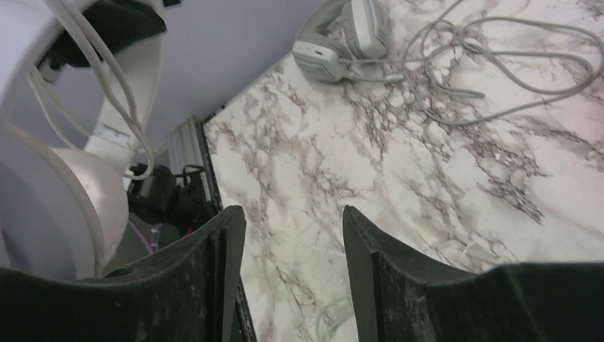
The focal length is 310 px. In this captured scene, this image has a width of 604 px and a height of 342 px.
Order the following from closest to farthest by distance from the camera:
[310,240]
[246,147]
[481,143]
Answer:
1. [481,143]
2. [310,240]
3. [246,147]

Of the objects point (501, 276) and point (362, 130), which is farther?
point (362, 130)

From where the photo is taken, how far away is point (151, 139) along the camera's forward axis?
78.9 cm

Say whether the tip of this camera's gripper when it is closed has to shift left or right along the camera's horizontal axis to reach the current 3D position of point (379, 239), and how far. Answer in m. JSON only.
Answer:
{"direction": "right", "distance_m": 0.029}

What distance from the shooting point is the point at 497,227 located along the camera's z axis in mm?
344

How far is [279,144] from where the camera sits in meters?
0.580

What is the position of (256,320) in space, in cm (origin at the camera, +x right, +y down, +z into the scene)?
(-6.9, 21.4, 44.3)

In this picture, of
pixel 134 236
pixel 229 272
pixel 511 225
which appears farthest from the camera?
pixel 134 236

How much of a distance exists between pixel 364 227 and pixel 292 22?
0.696m

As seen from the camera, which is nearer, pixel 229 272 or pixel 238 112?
pixel 229 272

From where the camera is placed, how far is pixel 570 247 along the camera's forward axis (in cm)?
30.6

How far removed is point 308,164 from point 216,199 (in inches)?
8.05

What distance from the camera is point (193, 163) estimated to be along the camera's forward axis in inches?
27.15

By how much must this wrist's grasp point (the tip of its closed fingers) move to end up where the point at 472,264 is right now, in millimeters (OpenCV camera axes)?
(193, 83, 192)

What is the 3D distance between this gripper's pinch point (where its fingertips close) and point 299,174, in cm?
37.5

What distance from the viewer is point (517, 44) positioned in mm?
430

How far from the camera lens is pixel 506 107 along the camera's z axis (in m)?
0.398

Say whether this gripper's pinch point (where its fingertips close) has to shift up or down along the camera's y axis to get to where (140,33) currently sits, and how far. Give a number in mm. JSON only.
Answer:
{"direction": "up", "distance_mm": 90}

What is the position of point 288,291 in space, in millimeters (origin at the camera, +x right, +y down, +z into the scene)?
(-21, 169, 438)

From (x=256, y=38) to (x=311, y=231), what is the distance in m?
0.475

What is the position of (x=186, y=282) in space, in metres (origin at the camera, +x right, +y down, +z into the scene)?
(-0.030, 0.028, 0.078)

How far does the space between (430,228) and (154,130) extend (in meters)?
0.682

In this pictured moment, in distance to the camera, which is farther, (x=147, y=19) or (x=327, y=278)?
(x=327, y=278)

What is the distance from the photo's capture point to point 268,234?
0.503 m

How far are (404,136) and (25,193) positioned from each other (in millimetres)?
436

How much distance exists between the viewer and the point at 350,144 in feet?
1.635

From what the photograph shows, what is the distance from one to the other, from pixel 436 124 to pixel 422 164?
0.213 ft
